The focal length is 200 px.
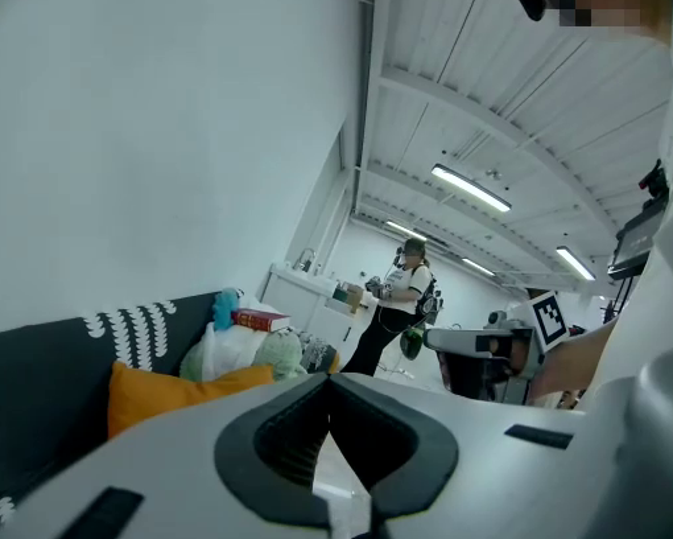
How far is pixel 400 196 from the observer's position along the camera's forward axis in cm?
407.6

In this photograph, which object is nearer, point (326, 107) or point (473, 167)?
point (326, 107)

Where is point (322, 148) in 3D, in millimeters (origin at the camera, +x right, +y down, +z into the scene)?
(-106, -1017, 1533)

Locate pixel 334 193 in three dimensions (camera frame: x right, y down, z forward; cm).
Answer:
(-2.7, -134.7, 341.6)

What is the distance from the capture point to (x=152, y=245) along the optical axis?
44.2 centimetres

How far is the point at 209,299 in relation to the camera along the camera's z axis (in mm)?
756

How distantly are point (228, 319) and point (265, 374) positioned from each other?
305mm

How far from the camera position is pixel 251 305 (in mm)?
1005

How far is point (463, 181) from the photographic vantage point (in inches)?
88.16

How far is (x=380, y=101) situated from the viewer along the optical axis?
75.08 inches

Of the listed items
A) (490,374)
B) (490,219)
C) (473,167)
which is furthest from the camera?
(490,219)

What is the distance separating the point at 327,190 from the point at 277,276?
2.242 meters

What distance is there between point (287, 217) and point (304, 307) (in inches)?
27.00

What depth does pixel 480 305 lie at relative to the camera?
4.617 m

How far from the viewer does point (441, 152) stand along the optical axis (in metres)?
2.355

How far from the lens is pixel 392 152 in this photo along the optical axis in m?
2.840

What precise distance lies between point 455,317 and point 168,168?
5.673m

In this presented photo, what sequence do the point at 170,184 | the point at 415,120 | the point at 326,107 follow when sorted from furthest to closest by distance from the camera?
the point at 415,120 → the point at 326,107 → the point at 170,184

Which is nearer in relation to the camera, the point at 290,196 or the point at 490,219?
the point at 290,196

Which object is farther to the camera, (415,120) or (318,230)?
(318,230)

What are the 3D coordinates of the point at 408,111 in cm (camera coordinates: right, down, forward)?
(84.7, -181.7, 191.0)

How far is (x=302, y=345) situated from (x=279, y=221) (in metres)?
0.824

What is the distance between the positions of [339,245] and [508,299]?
16.162 ft
